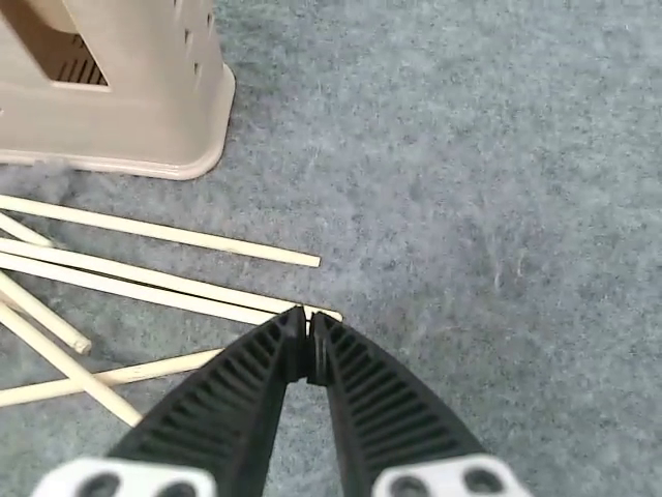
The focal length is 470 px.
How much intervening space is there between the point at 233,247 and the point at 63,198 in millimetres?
79

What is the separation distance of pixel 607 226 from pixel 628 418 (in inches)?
3.33

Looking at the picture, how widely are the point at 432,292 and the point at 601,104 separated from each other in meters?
0.14

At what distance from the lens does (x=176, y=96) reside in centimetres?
17.6

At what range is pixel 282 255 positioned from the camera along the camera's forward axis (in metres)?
0.20

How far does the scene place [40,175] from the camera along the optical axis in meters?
0.21

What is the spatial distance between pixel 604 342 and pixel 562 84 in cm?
13.9

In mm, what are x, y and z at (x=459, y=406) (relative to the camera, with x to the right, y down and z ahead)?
(46, 62, 184)

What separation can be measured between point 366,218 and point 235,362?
119 millimetres

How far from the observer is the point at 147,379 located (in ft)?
0.59

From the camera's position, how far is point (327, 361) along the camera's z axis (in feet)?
0.38

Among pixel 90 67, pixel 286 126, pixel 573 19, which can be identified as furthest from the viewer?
pixel 573 19

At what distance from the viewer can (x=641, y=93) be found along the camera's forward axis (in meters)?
0.25

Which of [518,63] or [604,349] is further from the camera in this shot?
[518,63]

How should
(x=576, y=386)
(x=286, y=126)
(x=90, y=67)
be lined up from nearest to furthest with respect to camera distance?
(x=90, y=67) → (x=576, y=386) → (x=286, y=126)

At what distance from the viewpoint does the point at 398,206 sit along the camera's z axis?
0.21 metres

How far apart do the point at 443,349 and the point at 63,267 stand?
0.16m

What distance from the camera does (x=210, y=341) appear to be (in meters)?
0.19

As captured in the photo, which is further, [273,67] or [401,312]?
[273,67]

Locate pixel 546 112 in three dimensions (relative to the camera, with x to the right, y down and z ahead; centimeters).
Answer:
(10.6, -7.1, 24.3)

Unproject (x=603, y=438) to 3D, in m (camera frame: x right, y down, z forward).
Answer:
(0.102, 0.074, 0.182)

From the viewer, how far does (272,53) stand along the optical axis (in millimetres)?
249

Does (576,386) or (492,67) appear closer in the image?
(576,386)
